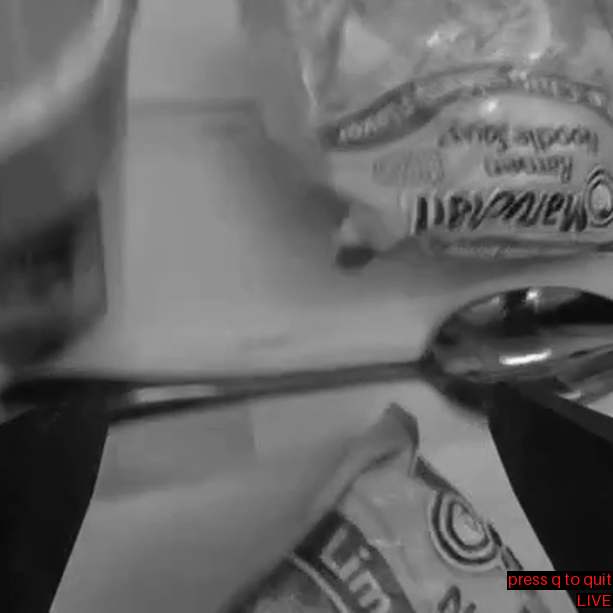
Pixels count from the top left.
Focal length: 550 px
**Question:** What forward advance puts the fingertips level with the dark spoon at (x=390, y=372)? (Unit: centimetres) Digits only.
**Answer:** 7.2

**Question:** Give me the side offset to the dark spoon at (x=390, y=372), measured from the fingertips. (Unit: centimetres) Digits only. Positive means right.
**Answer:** +3.5

